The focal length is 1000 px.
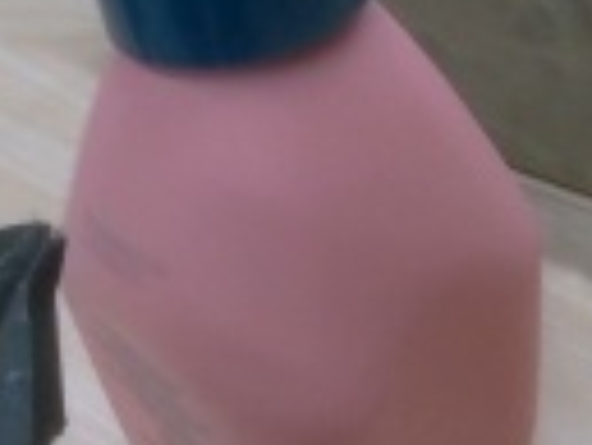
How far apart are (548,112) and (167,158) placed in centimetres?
14.3

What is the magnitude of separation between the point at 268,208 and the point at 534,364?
0.072m

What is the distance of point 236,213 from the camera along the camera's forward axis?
135 millimetres

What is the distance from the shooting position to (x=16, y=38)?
0.382 meters

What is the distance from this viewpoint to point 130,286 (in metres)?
0.147

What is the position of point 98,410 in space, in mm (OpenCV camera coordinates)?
(-47, 44, 237)

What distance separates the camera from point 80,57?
36.4 centimetres

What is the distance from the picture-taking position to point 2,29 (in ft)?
1.280

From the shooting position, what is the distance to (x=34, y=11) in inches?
15.62

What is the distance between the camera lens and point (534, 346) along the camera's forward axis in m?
0.178

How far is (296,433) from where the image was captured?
14.8 centimetres

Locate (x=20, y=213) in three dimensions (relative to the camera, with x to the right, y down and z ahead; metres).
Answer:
(-0.082, -0.003, 0.300)

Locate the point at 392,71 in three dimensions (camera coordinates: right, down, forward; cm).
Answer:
(1.3, -2.1, 13.9)

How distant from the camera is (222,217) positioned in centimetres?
13.5
